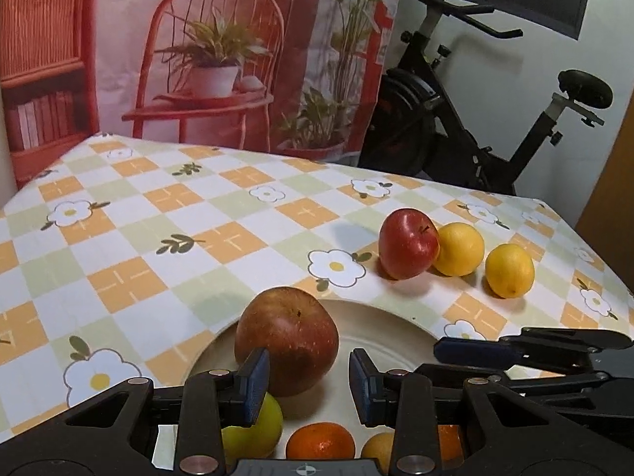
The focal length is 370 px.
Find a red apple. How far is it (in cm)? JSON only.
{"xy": [408, 246], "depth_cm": 31.4}
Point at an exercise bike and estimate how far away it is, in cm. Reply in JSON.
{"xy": [403, 141], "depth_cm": 137.1}
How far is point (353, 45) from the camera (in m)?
1.062
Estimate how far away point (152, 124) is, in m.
0.781
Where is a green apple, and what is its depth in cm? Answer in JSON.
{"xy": [255, 442], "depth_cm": 16.1}
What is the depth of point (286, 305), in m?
0.209
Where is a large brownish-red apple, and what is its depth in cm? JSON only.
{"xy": [288, 322], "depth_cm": 20.0}
